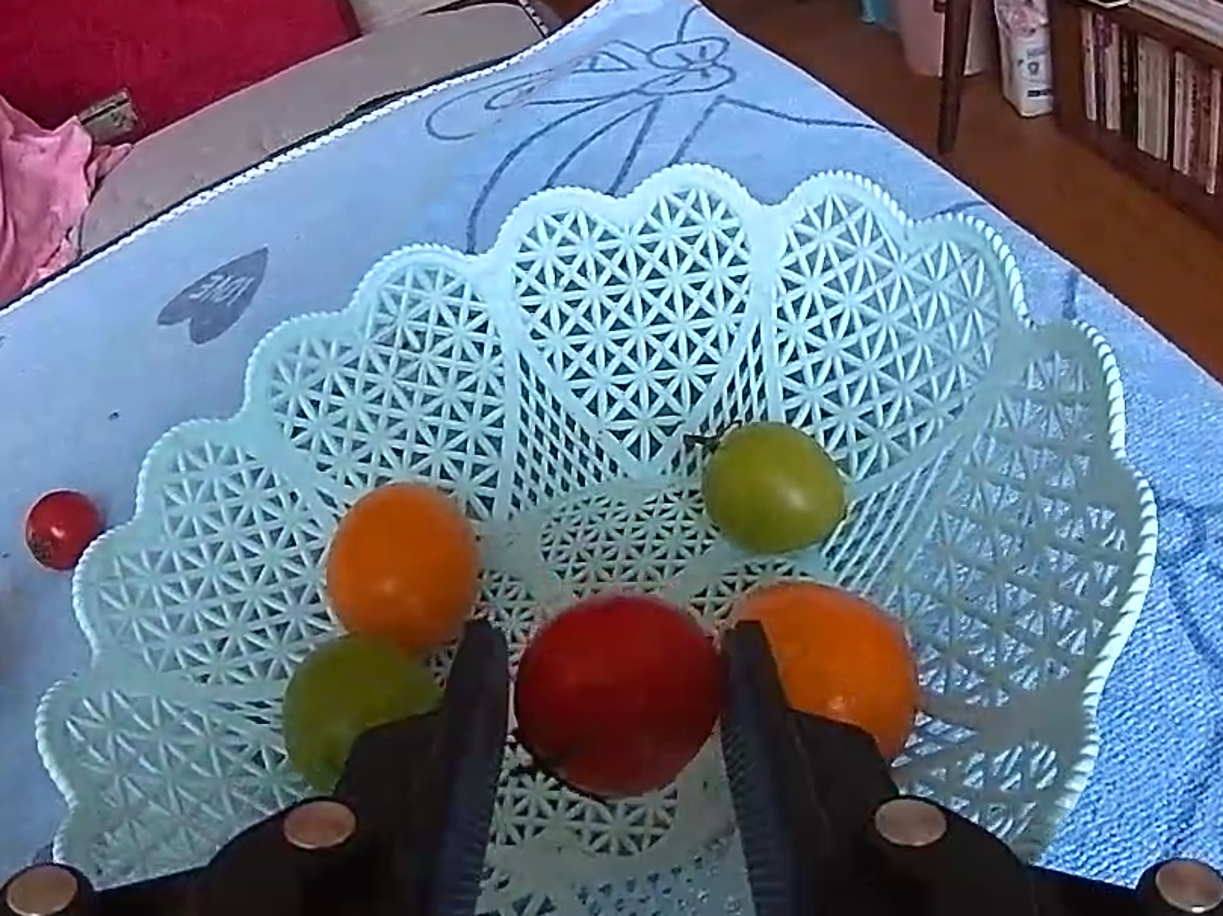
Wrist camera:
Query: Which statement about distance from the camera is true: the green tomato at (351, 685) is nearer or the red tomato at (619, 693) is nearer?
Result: the red tomato is nearer
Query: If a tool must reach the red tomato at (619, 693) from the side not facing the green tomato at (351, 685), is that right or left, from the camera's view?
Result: right
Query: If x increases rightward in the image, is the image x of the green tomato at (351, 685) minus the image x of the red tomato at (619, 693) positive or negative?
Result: negative
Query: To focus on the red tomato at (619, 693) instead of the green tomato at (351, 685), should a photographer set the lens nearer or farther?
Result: nearer
